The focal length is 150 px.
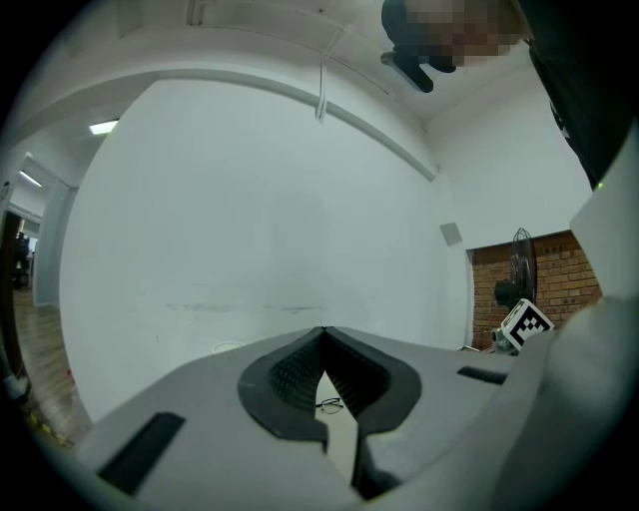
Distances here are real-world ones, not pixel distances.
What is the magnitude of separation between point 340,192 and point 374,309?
56.3 centimetres

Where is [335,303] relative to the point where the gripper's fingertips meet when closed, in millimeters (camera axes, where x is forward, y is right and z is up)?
(451, 52, -138)

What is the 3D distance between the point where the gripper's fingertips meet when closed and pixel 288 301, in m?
0.40

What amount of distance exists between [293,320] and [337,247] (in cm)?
32.6

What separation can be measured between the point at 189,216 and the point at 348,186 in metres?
0.66

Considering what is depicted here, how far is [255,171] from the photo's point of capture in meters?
0.49

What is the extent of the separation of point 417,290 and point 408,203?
23.37 inches

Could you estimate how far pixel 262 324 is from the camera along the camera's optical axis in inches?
17.01

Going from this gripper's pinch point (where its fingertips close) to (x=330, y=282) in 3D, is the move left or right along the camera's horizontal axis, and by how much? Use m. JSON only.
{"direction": "right", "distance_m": 0.032}

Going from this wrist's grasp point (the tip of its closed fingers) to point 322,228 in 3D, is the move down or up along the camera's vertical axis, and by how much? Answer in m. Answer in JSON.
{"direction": "up", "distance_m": 0.156}

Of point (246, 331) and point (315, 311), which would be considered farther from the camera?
point (315, 311)

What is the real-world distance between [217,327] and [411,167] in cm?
162.8

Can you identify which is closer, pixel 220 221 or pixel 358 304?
pixel 220 221

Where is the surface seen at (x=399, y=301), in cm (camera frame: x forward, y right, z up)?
(74.2, 43.0, -25.9)

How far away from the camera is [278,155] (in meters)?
0.54

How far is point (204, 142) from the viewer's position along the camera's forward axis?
40.6 cm

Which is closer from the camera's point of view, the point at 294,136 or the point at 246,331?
the point at 246,331

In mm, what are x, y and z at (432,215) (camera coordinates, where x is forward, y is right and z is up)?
(1112, 975, 340)

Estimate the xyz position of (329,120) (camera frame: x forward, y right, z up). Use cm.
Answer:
(71.4, 5.6, 78.9)

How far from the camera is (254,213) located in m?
0.47

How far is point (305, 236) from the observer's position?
1.786ft

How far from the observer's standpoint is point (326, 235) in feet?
1.93

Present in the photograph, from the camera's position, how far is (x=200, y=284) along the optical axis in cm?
37.0

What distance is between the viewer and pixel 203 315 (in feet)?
1.18

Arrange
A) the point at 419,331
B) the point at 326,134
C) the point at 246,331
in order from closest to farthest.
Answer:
the point at 246,331 → the point at 326,134 → the point at 419,331

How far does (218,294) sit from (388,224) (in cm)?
83.6

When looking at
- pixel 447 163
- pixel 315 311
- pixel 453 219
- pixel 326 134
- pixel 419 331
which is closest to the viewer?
pixel 315 311
